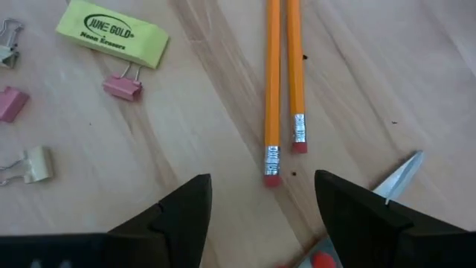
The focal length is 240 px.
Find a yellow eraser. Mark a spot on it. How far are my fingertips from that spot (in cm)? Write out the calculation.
Where the fingertips would meet: pixel (262, 178), depth ≈ 11.0 cm
Yellow eraser: pixel (111, 33), depth ≈ 11.4 cm
Forward = object depth - fingertip depth = 11.4 - 11.0 = 0.4 cm
Right of the fingertips ≈ -7.1 cm
Down from the fingertips ≈ -6.8 cm
Distance = √(forward² + right² + down²) = √(0.4² + (-7.1)² + (-6.8)²) = 9.8 cm
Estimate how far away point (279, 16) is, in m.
0.123
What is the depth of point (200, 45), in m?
0.121
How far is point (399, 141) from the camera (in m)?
0.123
